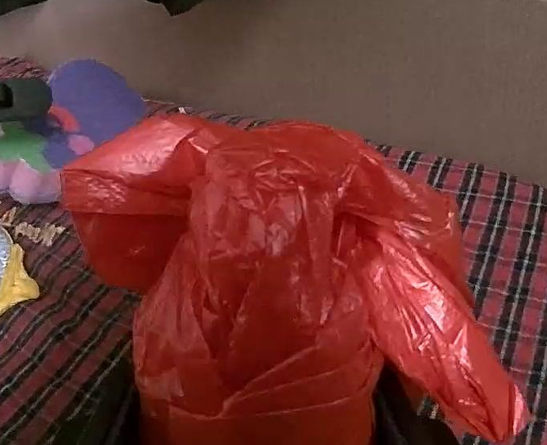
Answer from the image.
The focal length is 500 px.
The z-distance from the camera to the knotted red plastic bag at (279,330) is 3 in.
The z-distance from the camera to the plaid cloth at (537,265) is 7 in.
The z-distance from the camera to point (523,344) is 6 in.
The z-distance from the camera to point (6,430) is 6 in.
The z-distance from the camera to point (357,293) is 4 in.
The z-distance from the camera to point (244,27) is 10 in.
